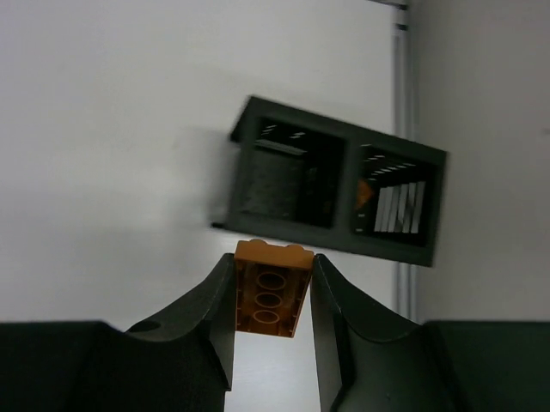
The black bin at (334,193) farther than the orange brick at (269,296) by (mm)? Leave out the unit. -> 150
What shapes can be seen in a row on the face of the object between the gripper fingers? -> Round rings
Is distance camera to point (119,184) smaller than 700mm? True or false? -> true
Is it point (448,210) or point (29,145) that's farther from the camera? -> point (448,210)
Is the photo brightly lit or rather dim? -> The photo is rather dim, with dull grey light and deep shadows.
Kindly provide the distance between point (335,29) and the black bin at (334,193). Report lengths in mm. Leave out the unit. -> 253
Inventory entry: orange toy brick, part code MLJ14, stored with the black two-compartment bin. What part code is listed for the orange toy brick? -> The listed part code is MLJ14.
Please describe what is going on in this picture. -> Two dark gripper fingers hold an orange toy brick above a pale surface. Behind it sits a black bin with two compartments, and the right one has some white strips and a small orange item inside.
